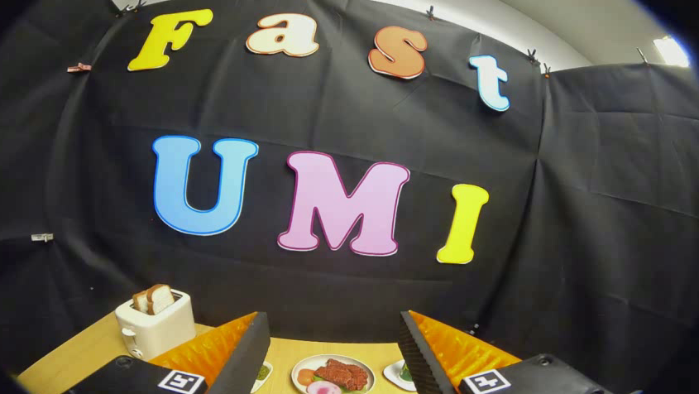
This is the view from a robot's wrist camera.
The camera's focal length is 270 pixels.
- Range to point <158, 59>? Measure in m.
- 0.580 m
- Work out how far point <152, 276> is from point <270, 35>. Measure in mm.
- 917 mm
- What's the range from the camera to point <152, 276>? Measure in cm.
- 65.4 cm
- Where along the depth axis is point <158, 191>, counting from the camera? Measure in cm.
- 63.6 cm
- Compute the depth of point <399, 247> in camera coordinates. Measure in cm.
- 77.3 cm
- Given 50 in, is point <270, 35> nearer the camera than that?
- yes
